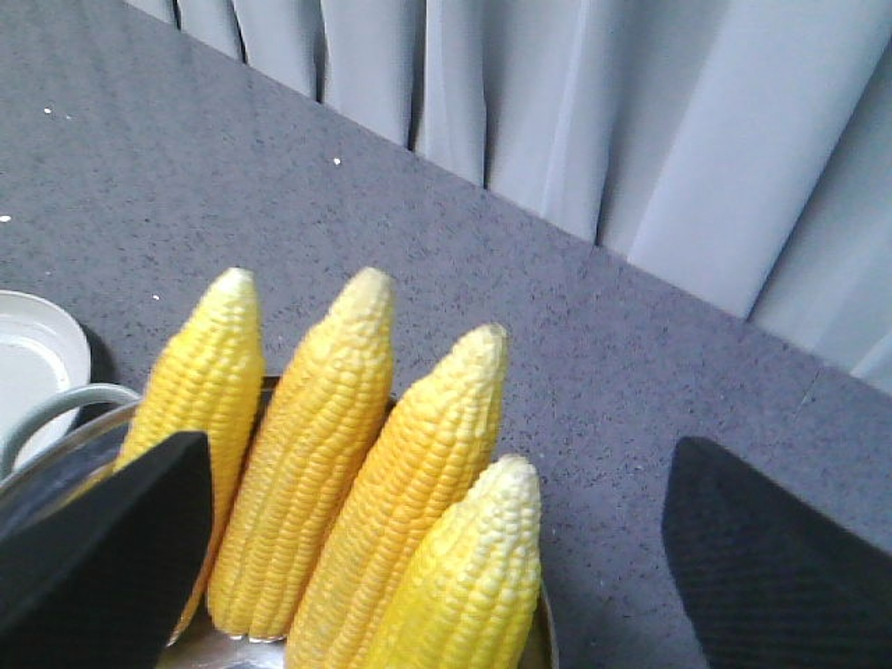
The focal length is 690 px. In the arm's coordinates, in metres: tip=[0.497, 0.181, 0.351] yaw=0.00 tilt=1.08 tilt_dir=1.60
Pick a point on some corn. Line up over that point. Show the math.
Corn: at (326, 410)
Where the gripper would land: (457, 658)
Offset right in the picture ≈ -0.048 m
Offset up in the picture ≈ 0.085 m
Picture right, in the arm's axes = (cos(yaw), sin(yaw)) = (cos(0.00), sin(0.00)) = (1.000, 0.000)
Picture up, in the arm's axes = (-sin(yaw), cos(yaw)) = (0.000, 1.000)
Move = offset right × picture right + offset up × picture up = -0.048 × (1.000, 0.000) + 0.085 × (0.000, 1.000) = (-0.048, 0.085) m
New position = tip + move = (0.497, 0.181) + (-0.048, 0.085) = (0.449, 0.266) m
Length of the move = √((-0.048)² + 0.085²) = 0.098 m
Already lined up (within 0.02 m)? 0.098 ≥ 0.02, so no
